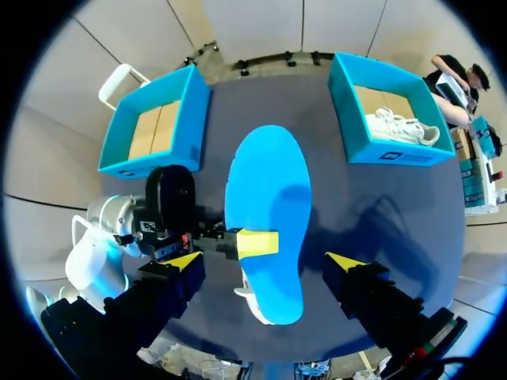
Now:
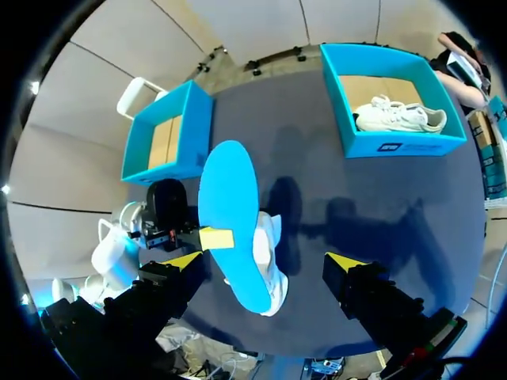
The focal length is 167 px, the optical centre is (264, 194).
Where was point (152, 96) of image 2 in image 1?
[135, 86]
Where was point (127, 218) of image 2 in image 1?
[110, 215]
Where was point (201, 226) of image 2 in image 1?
[230, 228]
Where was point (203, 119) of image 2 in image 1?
[199, 109]
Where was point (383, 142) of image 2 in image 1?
[387, 151]
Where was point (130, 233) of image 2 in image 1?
[118, 237]
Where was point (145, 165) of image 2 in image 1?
[125, 155]
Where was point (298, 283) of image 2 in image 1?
hidden
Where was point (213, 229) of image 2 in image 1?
[250, 232]
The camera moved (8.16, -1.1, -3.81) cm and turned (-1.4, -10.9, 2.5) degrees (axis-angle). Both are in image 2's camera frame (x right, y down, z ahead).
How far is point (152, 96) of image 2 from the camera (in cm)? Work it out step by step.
Match in image 1: (135, 86)
Lens distortion: too large to triangulate
Estimated depth ≈ 137.0 cm
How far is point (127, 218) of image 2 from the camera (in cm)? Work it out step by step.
Match in image 1: (110, 215)
Lens distortion: too large to triangulate
Estimated depth ≈ 24.2 cm
